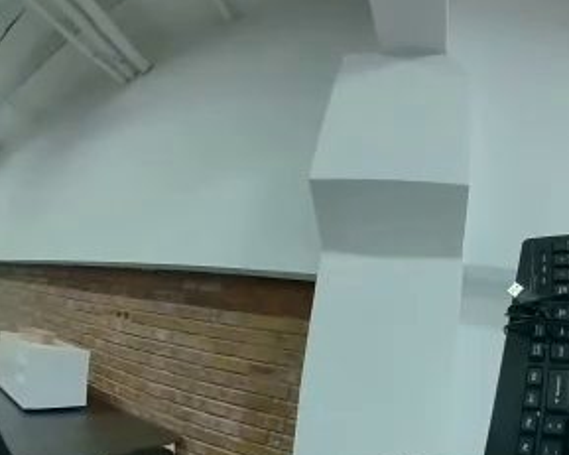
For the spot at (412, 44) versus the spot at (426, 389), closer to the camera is the spot at (426, 389).
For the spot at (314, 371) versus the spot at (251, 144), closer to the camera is the spot at (314, 371).
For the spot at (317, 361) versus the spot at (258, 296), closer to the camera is the spot at (317, 361).
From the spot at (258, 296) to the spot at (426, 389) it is 0.740 m.
